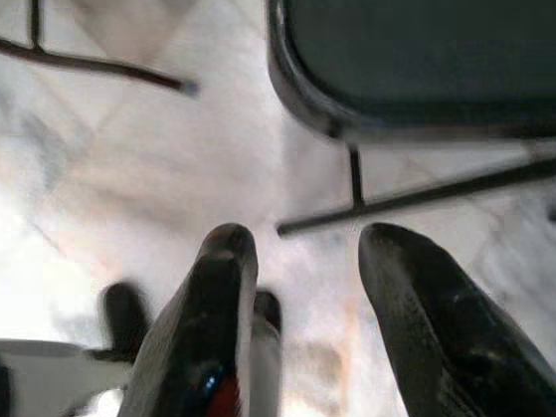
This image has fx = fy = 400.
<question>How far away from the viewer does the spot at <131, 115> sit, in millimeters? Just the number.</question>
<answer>677</answer>
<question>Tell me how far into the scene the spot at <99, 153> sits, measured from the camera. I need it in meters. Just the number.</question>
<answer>0.670</answer>
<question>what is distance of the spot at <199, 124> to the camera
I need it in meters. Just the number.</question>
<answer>0.673</answer>
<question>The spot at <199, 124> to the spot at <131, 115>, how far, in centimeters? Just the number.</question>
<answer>11.8</answer>
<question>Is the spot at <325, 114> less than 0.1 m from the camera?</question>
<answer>No</answer>
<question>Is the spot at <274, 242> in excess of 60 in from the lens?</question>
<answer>No</answer>
